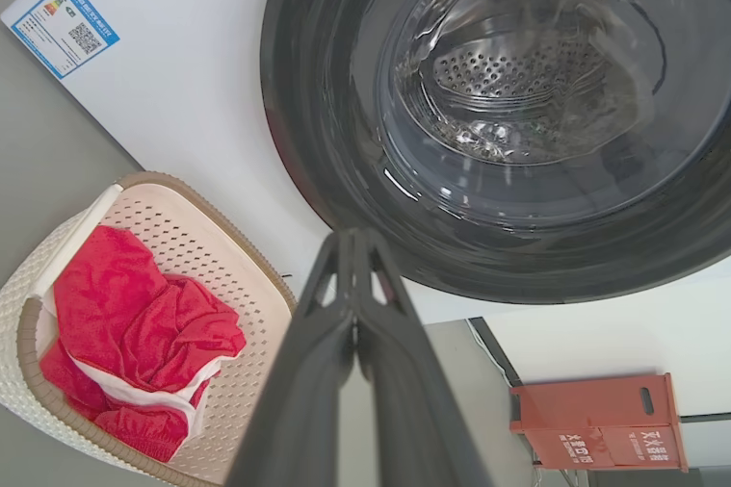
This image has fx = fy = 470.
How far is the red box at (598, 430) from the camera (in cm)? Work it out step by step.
True size ≈ 32.3 cm
Edges: (596, 377), (601, 469)
Apparent size = √((601 − 596)² + (469 − 377)²) = 92 px
Depth = focal length × true size ÷ apparent size = 470 × 32.3 ÷ 92 = 165.0 cm
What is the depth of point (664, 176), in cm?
43.6
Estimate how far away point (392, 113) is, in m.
0.477
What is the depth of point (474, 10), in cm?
42.4
